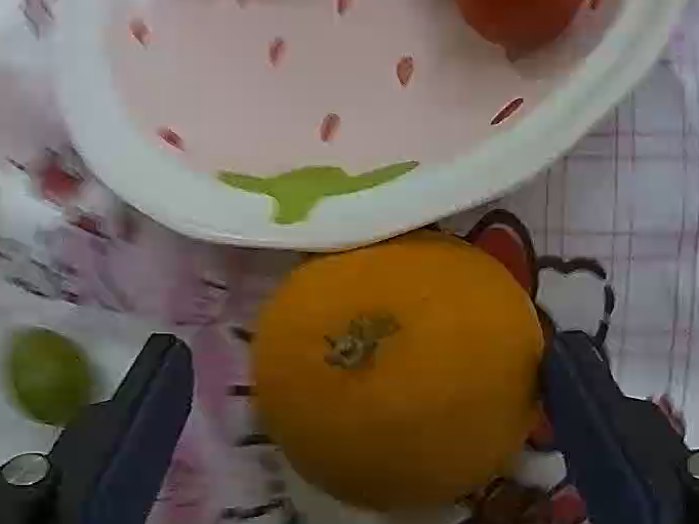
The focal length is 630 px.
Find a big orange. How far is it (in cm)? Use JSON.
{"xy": [395, 370], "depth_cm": 10.5}
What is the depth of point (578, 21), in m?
0.143
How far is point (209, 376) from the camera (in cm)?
16.5
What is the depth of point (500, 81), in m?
0.150
